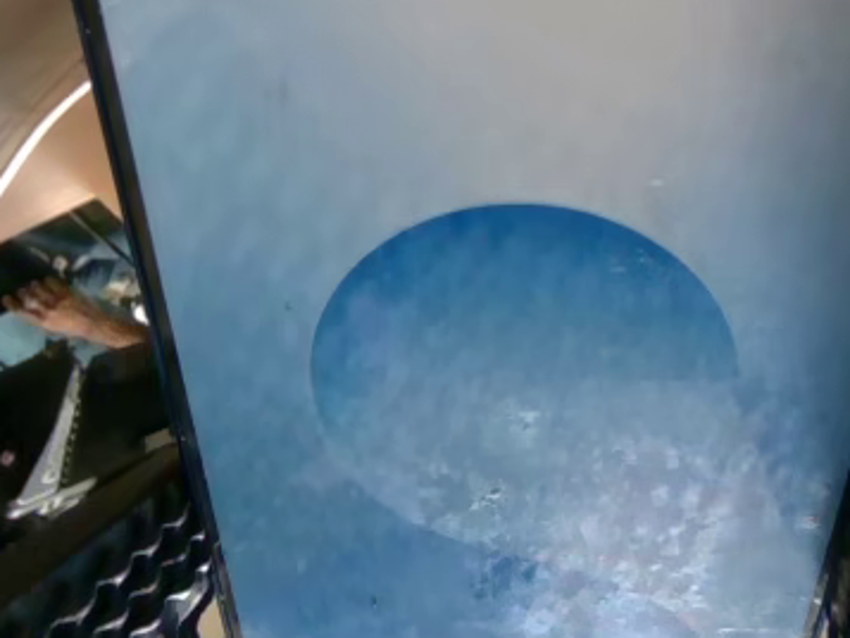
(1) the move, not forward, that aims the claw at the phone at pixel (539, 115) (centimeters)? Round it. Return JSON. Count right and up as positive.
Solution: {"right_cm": 0, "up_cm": 5}
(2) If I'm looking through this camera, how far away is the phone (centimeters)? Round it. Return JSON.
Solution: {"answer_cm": 7}
